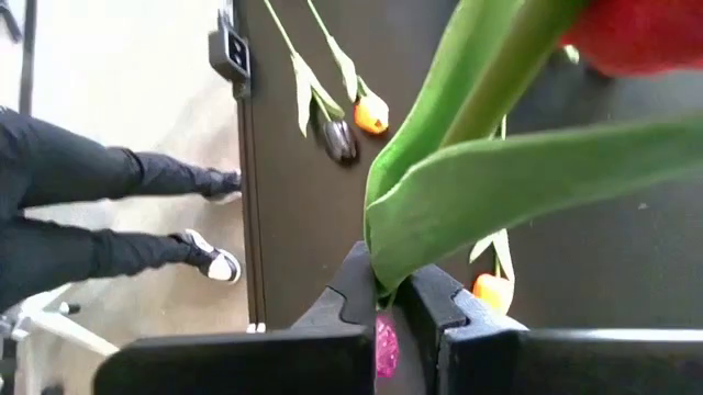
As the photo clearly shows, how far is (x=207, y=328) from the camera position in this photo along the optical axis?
1.332 m

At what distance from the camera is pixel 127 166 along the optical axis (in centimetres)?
94.9

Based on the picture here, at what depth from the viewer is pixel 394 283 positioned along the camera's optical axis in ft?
0.287

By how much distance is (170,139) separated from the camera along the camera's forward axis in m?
1.505

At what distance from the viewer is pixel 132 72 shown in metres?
1.597

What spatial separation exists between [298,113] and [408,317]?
0.385 meters

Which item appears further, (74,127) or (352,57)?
(74,127)

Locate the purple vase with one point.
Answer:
[387, 342]

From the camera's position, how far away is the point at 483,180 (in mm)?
73

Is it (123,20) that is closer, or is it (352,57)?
(352,57)

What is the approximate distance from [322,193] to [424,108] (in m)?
0.327

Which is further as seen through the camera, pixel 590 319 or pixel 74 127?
pixel 74 127

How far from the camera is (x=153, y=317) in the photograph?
1384 mm

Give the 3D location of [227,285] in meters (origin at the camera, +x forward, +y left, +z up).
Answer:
(1.349, 0.495, -0.333)

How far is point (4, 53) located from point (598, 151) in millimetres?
2516

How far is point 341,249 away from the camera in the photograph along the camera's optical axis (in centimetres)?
39.8

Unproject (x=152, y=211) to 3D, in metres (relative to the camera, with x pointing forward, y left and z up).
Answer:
(1.470, 0.855, -0.055)

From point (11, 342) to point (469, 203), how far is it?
2077mm
